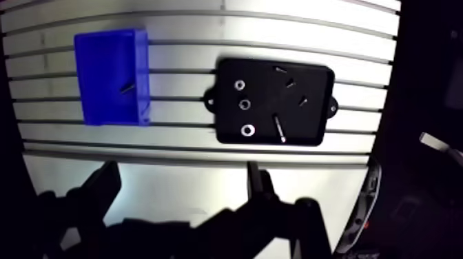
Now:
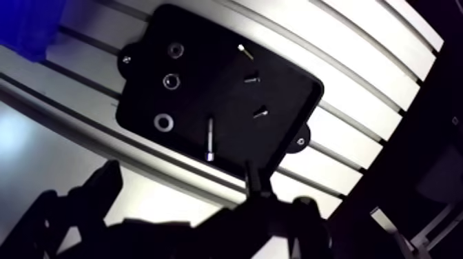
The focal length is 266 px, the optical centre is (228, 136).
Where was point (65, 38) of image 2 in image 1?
[159, 103]
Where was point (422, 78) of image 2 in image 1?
[395, 34]
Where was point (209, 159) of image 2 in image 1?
[283, 141]
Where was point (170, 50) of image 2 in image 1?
[236, 86]
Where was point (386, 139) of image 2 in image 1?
[388, 84]
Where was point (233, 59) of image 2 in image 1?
[275, 77]
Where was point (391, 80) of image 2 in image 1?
[374, 46]
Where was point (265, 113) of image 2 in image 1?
[306, 100]
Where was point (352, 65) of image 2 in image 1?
[345, 49]
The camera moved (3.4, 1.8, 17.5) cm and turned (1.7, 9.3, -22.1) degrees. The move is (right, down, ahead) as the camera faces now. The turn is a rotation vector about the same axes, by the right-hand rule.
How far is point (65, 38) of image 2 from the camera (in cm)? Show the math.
Same point in image 1: (159, 103)
Lens distortion: too large to triangulate
Depth ≈ 26.3 cm
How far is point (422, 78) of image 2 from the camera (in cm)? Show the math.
Same point in image 1: (395, 34)
Lens distortion: too large to triangulate
Depth ≈ 27.9 cm
